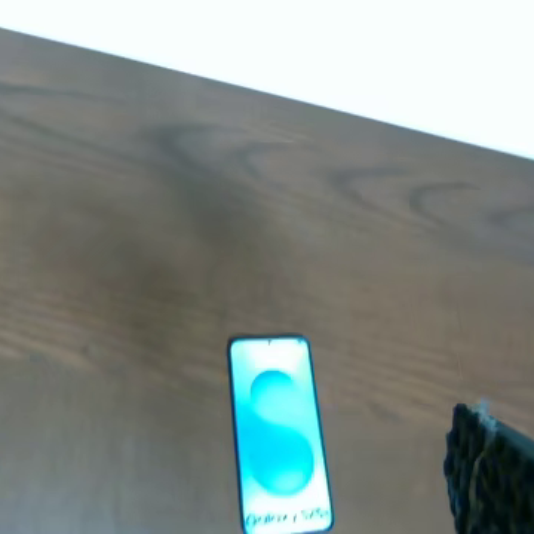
<question>How far from the tips of my gripper is the phone near (x=276, y=422)? No need to be exact. Answer in a sentence.</question>
<answer>It's 0.33 metres.</answer>
